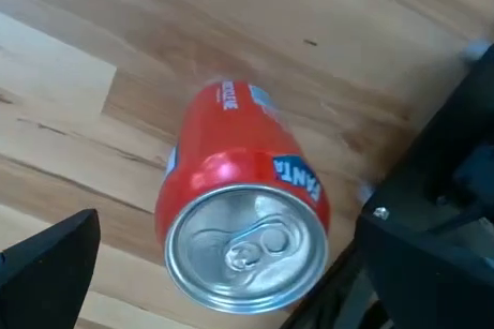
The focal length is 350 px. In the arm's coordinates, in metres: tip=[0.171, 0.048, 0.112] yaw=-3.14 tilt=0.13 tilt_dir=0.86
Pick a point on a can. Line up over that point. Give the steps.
Can: at (241, 223)
Going straight down, the gripper lands at: (236, 210)
Gap right in the picture ≈ 0.002 m
Gap up in the picture ≈ -0.005 m
Picture right, in the arm's axes = (cos(yaw), sin(yaw)) = (cos(-3.14), sin(-3.14)) = (-1.000, -0.002)
Picture up, in the arm's axes = (-sin(yaw), cos(yaw)) = (0.002, -1.000)
Move = gap right · picture right + gap up · picture up = 0.002 · (-1.000, -0.002) + (-0.005) · (0.002, -1.000) = (-0.002, 0.005) m
Target = tip + move = (0.171, 0.048) + (-0.002, 0.005) = (0.169, 0.053) m
Distance to move = √((-0.002)² + 0.005²) = 0.005 m
Lined up to begin with (within 0.02 m)? 0.005 < 0.02, so yes
